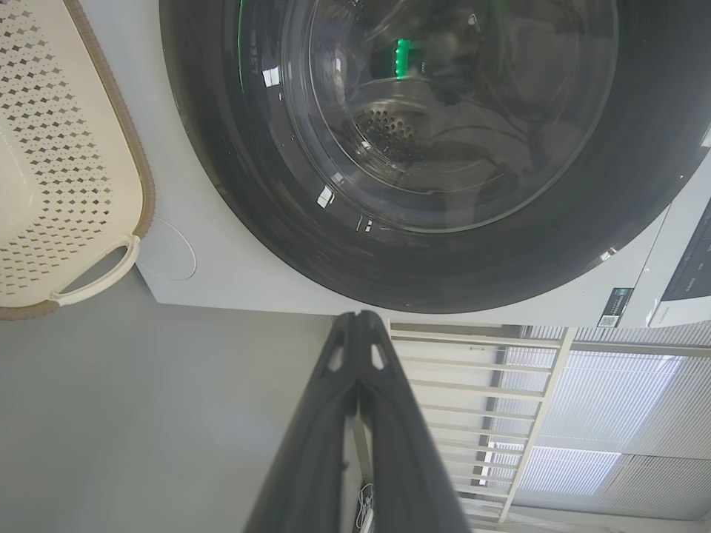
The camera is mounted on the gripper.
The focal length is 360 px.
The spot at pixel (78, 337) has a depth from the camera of 19 inches.
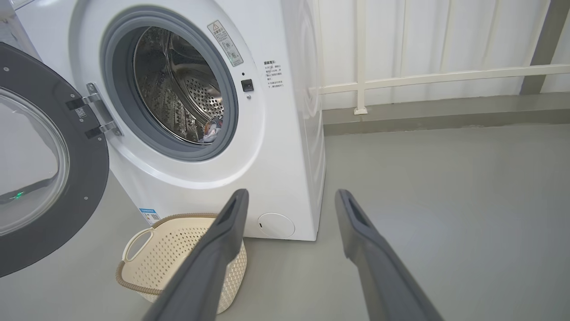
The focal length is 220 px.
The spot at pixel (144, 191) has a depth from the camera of 26 inches.
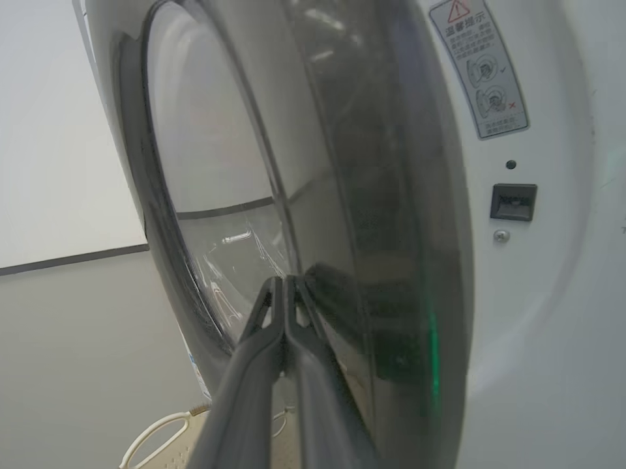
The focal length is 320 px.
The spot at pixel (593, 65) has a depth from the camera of 5 inches.
